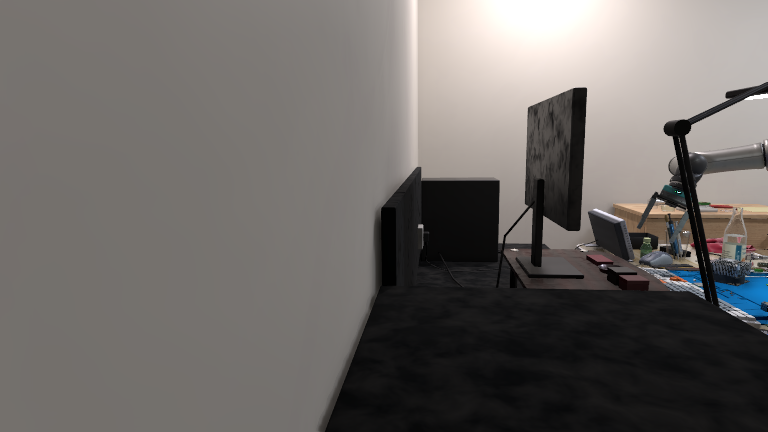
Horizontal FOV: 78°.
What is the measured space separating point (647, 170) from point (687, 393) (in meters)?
2.73

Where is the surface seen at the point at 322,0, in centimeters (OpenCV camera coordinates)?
(-5.4, -18.8, 41.3)

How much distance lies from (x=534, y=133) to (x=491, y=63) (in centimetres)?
158.7

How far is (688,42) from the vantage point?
2.69 m

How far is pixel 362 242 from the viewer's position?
651 millimetres

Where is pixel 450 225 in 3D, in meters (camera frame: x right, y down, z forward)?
(0.282, 0.040, 2.011)

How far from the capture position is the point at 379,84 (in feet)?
2.78

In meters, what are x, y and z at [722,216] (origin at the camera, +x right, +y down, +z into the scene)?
(1.696, 0.002, 2.375)

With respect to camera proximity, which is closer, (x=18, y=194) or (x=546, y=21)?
(x=18, y=194)

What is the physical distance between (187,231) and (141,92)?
5.6 cm

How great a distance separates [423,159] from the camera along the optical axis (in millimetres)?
2939

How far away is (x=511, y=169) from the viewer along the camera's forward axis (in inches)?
113.89

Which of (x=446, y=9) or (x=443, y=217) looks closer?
(x=443, y=217)

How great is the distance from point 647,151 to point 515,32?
3.436 feet

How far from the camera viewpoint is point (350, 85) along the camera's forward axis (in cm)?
55.3

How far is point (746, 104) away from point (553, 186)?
2.33m

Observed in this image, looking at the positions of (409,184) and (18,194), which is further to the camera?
(409,184)

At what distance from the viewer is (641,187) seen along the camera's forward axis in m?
2.83

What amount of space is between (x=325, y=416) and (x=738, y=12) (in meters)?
3.28

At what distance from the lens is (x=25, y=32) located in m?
0.11

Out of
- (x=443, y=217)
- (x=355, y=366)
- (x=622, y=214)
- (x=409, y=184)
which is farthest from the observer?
(x=622, y=214)

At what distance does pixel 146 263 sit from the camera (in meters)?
0.16

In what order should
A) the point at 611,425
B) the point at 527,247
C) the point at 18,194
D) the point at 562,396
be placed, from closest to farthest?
1. the point at 18,194
2. the point at 611,425
3. the point at 562,396
4. the point at 527,247
